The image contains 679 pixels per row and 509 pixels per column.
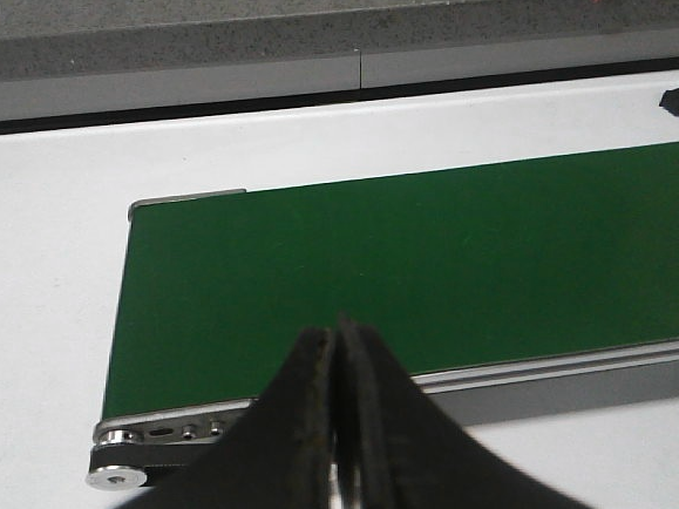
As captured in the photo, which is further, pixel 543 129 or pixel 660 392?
pixel 543 129

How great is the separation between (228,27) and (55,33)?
146 millimetres

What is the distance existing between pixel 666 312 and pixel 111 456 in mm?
297

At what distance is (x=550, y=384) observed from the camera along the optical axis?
0.33 m

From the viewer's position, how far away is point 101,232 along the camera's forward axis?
46.5 cm

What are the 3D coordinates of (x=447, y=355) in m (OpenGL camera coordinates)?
(0.057, -0.054, -0.308)

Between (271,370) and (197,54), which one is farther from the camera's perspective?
(197,54)

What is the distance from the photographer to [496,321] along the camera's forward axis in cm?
32.0

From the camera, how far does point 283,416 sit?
0.08m

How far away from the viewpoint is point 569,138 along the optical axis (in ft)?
1.71

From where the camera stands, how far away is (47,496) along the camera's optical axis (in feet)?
1.10

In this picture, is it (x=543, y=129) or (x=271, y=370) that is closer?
(x=271, y=370)

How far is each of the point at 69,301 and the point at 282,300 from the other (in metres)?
0.18

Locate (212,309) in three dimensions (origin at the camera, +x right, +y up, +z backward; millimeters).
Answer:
(-73, -31, -333)

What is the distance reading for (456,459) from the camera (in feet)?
0.23

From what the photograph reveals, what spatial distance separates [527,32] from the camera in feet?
1.74

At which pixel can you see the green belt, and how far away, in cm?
(426, 259), 35.0 cm

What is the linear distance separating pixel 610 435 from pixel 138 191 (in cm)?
39.8
